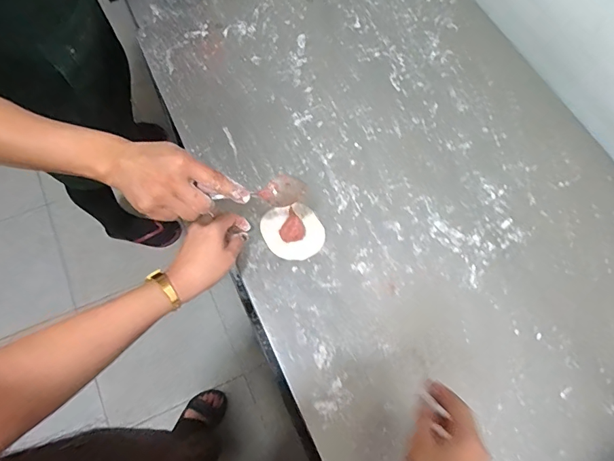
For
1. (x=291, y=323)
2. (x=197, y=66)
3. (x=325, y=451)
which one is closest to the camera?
(x=325, y=451)

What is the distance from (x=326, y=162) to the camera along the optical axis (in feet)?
2.148

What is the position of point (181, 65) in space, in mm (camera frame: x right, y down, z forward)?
(-207, -270, 701)

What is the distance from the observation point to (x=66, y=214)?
4.504ft

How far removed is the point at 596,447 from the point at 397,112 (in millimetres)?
522

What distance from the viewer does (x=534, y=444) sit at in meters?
0.513

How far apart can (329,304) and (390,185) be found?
0.205 m

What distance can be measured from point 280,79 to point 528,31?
53.3 centimetres

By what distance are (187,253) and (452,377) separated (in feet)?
1.167

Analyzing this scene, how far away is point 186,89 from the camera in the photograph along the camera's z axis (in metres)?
0.677

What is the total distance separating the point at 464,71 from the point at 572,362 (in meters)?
0.481

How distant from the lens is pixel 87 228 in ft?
4.470

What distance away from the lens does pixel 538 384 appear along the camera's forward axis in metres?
0.544

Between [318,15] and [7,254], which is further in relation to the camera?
[7,254]

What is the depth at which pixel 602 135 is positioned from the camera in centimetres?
78.0

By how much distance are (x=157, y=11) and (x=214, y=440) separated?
41.49 inches

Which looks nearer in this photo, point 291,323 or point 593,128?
point 291,323

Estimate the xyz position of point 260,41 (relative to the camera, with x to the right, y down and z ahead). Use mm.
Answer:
(-80, -325, 739)

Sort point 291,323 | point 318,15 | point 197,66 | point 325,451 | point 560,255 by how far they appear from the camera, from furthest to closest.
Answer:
point 318,15
point 197,66
point 560,255
point 291,323
point 325,451

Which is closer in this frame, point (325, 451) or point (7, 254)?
point (325, 451)

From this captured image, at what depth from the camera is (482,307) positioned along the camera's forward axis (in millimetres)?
579

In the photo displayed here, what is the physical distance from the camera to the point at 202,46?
72.2 centimetres

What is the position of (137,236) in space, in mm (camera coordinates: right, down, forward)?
(-541, 18, 1359)
